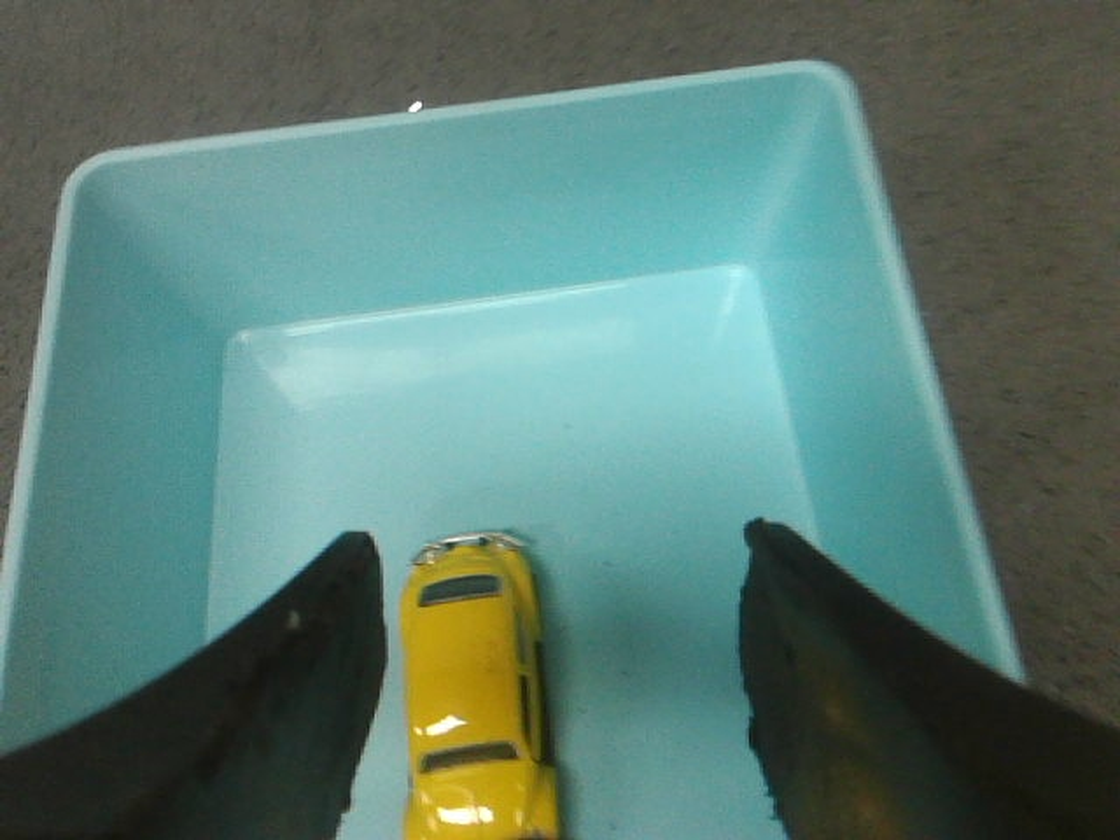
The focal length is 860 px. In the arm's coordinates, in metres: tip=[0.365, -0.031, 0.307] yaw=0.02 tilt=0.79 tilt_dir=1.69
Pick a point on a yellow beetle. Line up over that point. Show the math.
Yellow beetle: pixel (480, 774)
Going straight down, the gripper lands at: (596, 718)
Gap right in the picture ≈ -0.030 m
Gap up in the picture ≈ -0.017 m
Picture right, in the arm's axes = (cos(yaw), sin(yaw)) = (cos(0.02), sin(0.02)) = (1.000, 0.020)
Picture up, in the arm's axes = (-sin(yaw), cos(yaw)) = (-0.020, 1.000)
Move = gap right * picture right + gap up * picture up = -0.030 * (1.000, 0.020) + (-0.017) * (-0.020, 1.000) = (-0.030, -0.018) m
Goal = tip + move = (0.365, -0.031) + (-0.030, -0.018) = (0.335, -0.049) m
Length of the move = sqrt((-0.030)^2 + (-0.018)^2) = 0.035 m
Lined up already (within 0.02 m)? 0.035 >= 0.02, so no
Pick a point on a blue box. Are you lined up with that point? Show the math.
Blue box: pixel (604, 324)
Going straight down, the gripper lands at: (596, 718)
Gap right in the picture ≈ 0.004 m
Gap up in the picture ≈ 0.145 m
Picture right, in the arm's axes = (cos(yaw), sin(yaw)) = (cos(0.02), sin(0.02)) = (1.000, 0.020)
Picture up, in the arm's axes = (-sin(yaw), cos(yaw)) = (-0.020, 1.000)
Move = gap right * picture right + gap up * picture up = 0.004 * (1.000, 0.020) + 0.145 * (-0.020, 1.000) = (0.001, 0.145) m
Goal = tip + move = (0.365, -0.031) + (0.001, 0.145) = (0.366, 0.114) m
Length of the move = sqrt(0.001^2 + 0.145^2) = 0.145 m
Lined up (within 0.02 m)? 0.145 >= 0.02, so no
